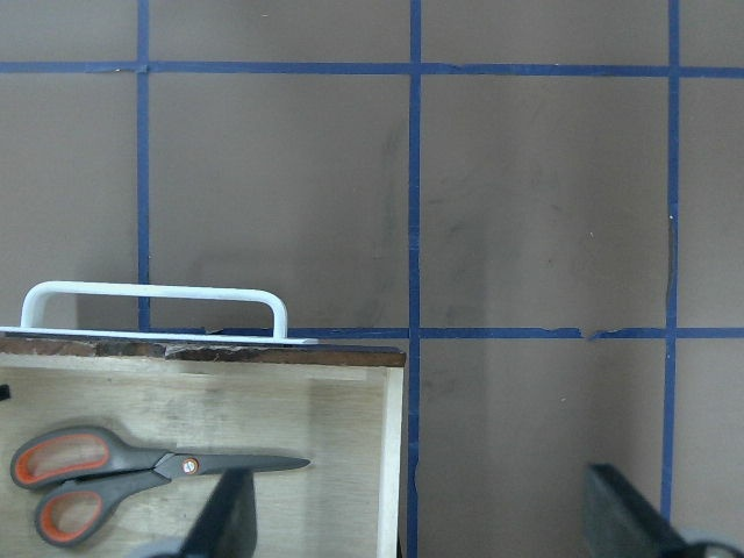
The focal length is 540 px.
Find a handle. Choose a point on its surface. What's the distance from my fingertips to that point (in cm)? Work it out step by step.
Where the fingertips would meet: at (415, 477), depth ≈ 16.0 cm
Handle: at (58, 456), depth ≈ 36.4 cm
Forward = object depth - fingertip depth = 36.4 - 16.0 = 20.4 cm
Right of the fingertips ≈ -22.9 cm
Down from the fingertips ≈ 6.3 cm
Total distance = sqrt(forward^2 + right^2 + down^2) = sqrt(20.4^2 + (-22.9)^2 + 6.3^2) = 31.3 cm
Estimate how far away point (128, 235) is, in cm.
48.2
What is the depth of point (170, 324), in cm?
48.6
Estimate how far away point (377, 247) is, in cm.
48.8
